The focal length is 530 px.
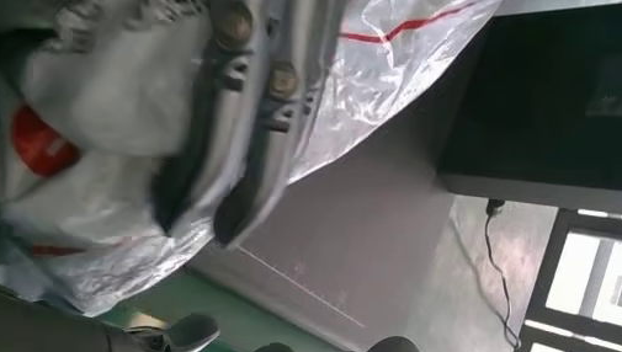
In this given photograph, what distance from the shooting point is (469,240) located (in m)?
0.562

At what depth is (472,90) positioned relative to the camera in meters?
0.432

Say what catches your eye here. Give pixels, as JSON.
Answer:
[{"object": "package", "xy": [116, 83]}]

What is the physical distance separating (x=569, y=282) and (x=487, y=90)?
2.876 meters

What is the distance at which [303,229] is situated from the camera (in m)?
0.299

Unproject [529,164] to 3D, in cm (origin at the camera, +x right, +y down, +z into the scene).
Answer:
(14.9, -0.7, 37.5)

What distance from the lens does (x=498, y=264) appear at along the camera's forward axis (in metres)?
0.629

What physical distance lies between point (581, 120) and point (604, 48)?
0.059 meters

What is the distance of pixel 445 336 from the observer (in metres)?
0.545

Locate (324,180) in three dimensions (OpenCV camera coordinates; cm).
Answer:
(0.7, 0.3, 30.9)

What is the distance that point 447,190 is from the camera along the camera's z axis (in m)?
0.430

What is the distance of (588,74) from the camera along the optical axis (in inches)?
15.19

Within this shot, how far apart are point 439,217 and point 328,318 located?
142 mm

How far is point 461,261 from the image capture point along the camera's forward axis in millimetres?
551

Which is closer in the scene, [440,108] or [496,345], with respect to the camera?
[440,108]

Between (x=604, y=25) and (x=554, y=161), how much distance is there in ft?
0.370
